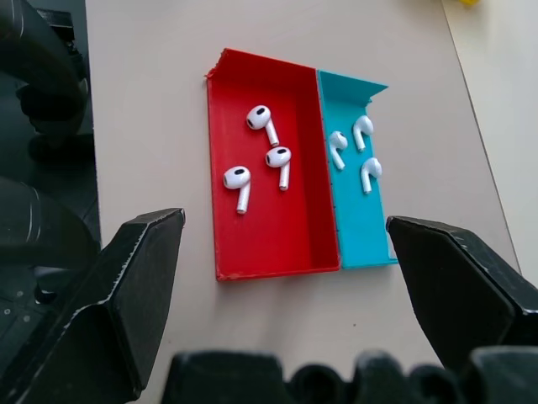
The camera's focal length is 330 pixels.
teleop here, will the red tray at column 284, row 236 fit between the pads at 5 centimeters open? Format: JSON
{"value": false}
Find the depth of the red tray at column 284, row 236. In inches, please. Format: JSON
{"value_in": 8.9}
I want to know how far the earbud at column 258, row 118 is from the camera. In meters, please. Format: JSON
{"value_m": 0.228}
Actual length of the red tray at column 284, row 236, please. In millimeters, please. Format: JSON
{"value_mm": 145}
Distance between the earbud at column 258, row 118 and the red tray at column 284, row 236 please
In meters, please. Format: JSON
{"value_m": 0.083}
